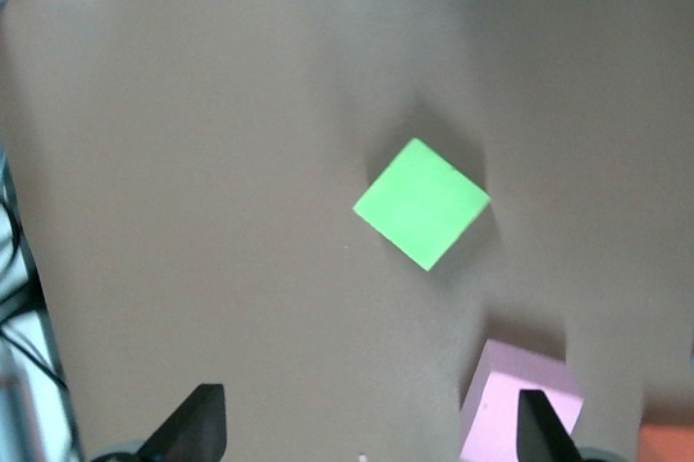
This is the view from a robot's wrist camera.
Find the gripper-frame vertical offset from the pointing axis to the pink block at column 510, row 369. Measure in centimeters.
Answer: down by 4.5 centimeters
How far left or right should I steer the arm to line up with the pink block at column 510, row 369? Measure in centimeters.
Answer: right by 7.9 centimeters
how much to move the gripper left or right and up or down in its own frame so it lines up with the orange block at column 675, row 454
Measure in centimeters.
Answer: right by 19.2 centimeters / down by 10.6 centimeters
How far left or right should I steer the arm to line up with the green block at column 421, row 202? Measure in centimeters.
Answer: right by 2.1 centimeters
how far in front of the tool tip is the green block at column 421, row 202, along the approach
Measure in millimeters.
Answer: about 147 millimeters
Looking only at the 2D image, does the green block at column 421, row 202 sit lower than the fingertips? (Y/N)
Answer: N
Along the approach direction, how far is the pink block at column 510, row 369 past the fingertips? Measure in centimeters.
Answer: about 15.6 centimeters
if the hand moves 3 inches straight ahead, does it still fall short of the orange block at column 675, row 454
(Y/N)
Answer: Y
